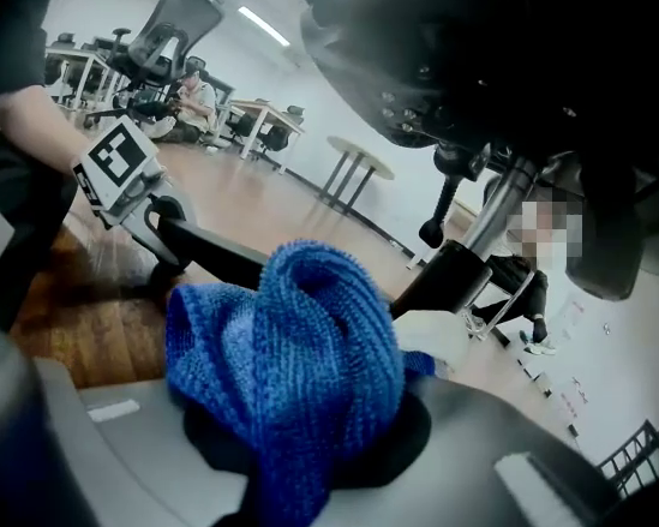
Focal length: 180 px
the spot at pixel (402, 192) camera range:
8 feet
which farther the spot at pixel (238, 177) or the spot at pixel (299, 108):
the spot at pixel (299, 108)
the spot at pixel (364, 199) depth estimate:
8 feet
the spot at pixel (238, 177) to the spot at pixel (360, 127) straight line:
7 feet
further back: the spot at pixel (337, 130) or the spot at pixel (151, 241):
the spot at pixel (337, 130)
lens-to-spot at pixel (360, 127) distance:
8 feet
